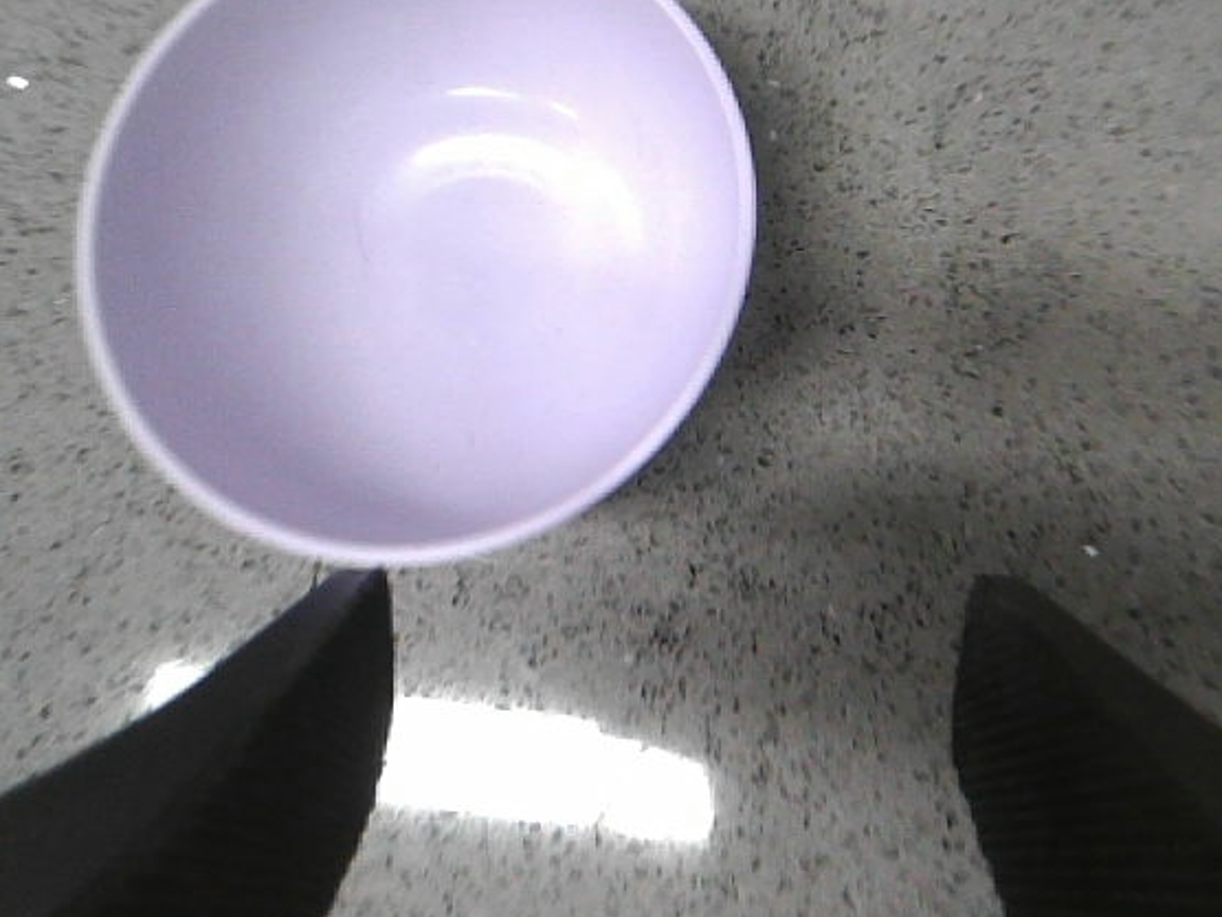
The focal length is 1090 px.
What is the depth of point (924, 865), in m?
0.243
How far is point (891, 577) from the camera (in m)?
0.255
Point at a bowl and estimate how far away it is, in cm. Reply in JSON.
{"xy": [418, 201], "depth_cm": 26.9}
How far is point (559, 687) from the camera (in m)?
0.256
